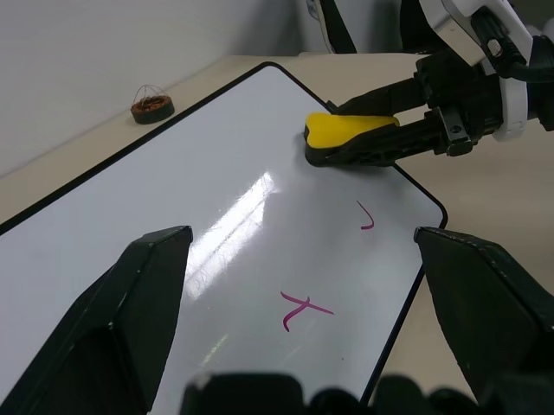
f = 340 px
Distance from the surface at 443,322 to the surface at 500,295?
Answer:
2.4 cm
From this vantage point, how far off is the surface at 500,295?
A: 3.7 cm B: 6.7 cm
Answer:
B
How far does the camera sit from the surface at 479,86?
A: 20.4 cm B: 44.5 cm
Answer:
A
What's the range from the camera to the surface at 347,220?
A: 23.3 cm B: 45.4 cm
Answer:
A
is the surface at 443,322 further away than 14 cm from cam
A: Yes B: No
Answer:
B
Is the surface at 443,282 set back farther from the camera than the surface at 161,202?
A: Yes B: No
Answer:
B
Estimate depth: the surface at 99,210.
A: 17.7 cm B: 10.2 cm C: 3.4 cm D: 5.9 cm
Answer:
A
What is the true 3D distance from the surface at 443,282 to the surface at 347,220?
A: 6.8 cm B: 14.5 cm C: 9.9 cm D: 4.6 cm
Answer:
B
